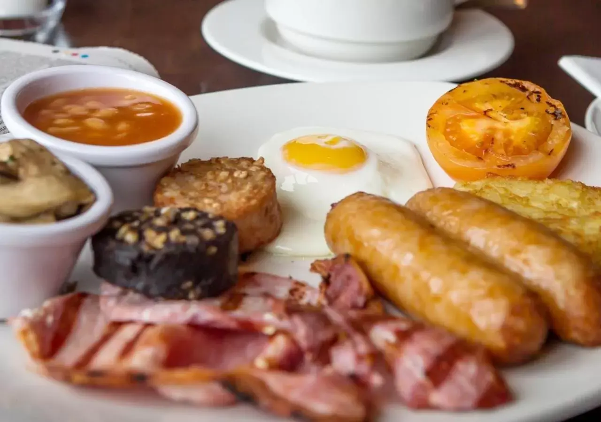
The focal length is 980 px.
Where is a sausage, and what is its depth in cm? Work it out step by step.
Pixel: (437, 276)
Edge pixels: (332, 208), (541, 345)
Span in the image = sqrt((541 - 332)^2 + (345 - 208)^2) = 250 px
Real span: about 9.0 cm
Distance from the camera = focal length * real span / span in the image = 980 * 9.0 / 250 = 35.3 cm
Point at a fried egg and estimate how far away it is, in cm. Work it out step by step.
Pixel: (335, 179)
Edge pixels: (278, 200), (414, 146)
Span in the image = sqrt((414 - 278)^2 + (200 - 146)^2) = 146 px
Real span: about 6.8 cm
Distance from the camera = focal length * real span / span in the image = 980 * 6.8 / 146 = 45.6 cm
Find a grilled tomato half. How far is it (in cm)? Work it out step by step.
Pixel: (498, 130)
Edge pixels: (426, 130), (570, 131)
Span in the image = sqrt((570 - 426)^2 + (131 - 130)^2) = 144 px
Real span: about 6.8 cm
Distance from the camera = focal length * real span / span in the image = 980 * 6.8 / 144 = 46.3 cm
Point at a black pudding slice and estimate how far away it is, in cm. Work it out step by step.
Pixel: (167, 252)
Edge pixels: (92, 246), (237, 257)
Span in the image = sqrt((237 - 92)^2 + (257 - 246)^2) = 145 px
Real span: about 5.2 cm
Distance from the camera = focal length * real span / span in the image = 980 * 5.2 / 145 = 35.1 cm
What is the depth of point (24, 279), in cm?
34.8
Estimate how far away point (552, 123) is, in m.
0.463
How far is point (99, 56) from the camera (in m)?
0.603
